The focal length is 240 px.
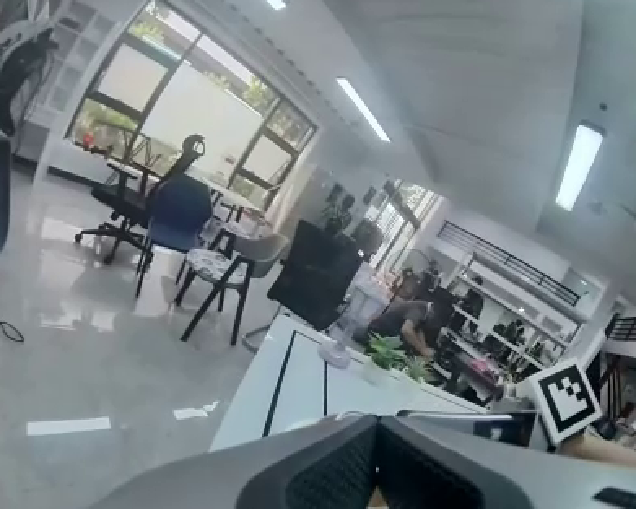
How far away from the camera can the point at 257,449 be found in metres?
0.069

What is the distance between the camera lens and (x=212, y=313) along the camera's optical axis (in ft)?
6.294

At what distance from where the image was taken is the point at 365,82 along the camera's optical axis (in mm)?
2892

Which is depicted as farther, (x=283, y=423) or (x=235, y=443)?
(x=283, y=423)

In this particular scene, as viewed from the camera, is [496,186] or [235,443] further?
[496,186]

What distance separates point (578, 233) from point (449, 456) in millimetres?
3929

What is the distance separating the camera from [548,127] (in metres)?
1.530

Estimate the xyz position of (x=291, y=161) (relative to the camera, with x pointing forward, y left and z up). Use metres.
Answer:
(4.842, 0.532, 1.797)

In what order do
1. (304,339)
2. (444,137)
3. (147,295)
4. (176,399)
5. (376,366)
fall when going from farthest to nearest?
(444,137) > (147,295) > (176,399) > (304,339) > (376,366)

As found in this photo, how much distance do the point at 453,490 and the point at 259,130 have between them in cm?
481.5

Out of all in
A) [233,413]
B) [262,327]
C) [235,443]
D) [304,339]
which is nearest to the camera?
[235,443]

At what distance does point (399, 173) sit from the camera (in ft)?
14.279

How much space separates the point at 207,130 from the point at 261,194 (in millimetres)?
1500

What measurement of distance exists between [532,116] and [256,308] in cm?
312.1

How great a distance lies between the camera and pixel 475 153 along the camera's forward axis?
271.5 cm

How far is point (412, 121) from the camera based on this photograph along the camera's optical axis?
10.143 feet

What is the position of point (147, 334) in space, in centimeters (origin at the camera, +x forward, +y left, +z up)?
(134.8, 104.8, -43.2)

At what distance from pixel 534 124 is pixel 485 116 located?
52.9 centimetres

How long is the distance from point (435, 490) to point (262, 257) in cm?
163.5

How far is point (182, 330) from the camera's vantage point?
1545 millimetres

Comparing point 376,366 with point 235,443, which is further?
point 376,366

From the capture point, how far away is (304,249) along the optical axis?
1.618 meters

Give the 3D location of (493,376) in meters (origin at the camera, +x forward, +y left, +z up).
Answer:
(1.669, -1.561, -1.077)
